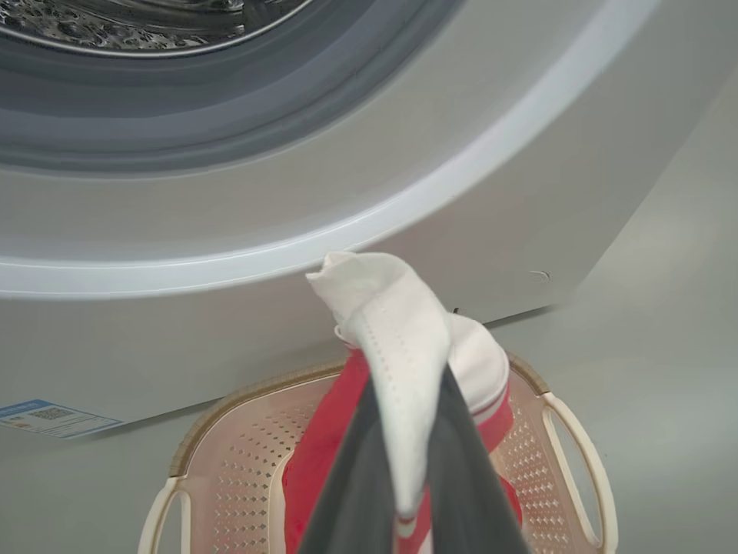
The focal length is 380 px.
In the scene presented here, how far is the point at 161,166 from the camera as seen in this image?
0.213 meters

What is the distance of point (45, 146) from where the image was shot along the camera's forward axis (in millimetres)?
194

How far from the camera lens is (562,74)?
18.3cm

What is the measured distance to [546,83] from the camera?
189mm

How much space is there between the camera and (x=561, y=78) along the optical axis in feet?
0.605
